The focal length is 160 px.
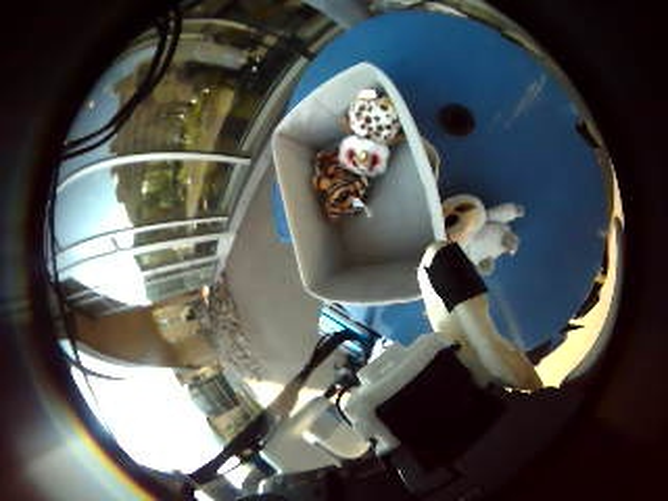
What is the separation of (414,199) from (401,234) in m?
0.075

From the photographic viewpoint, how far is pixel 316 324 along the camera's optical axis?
175.8cm

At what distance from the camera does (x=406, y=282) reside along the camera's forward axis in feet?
0.716

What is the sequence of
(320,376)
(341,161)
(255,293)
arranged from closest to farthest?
(341,161), (320,376), (255,293)

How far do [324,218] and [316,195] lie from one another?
0.178 ft

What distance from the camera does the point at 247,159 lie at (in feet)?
4.973

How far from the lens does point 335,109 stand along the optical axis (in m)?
0.243

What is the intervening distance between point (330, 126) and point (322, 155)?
0.069 meters

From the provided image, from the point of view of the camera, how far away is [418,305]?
320 millimetres

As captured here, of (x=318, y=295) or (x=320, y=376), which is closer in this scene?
(x=318, y=295)

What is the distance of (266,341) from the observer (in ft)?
9.182

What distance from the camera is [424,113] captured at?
0.232m

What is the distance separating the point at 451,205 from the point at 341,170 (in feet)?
0.693

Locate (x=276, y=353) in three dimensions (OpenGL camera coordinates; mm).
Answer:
(-1109, -2130, -2656)

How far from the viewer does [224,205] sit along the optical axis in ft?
7.005

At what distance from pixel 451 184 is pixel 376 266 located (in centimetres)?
22.5

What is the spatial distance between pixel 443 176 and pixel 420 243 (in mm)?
138

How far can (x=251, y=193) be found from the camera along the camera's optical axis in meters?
1.961

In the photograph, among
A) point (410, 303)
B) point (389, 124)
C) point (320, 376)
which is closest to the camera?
point (389, 124)

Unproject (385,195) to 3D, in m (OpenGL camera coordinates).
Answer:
(0.109, 0.106, -0.314)

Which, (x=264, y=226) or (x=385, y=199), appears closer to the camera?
(x=385, y=199)

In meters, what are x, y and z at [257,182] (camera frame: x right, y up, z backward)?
(-0.971, 0.822, -1.856)

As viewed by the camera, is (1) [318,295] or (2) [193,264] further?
(2) [193,264]
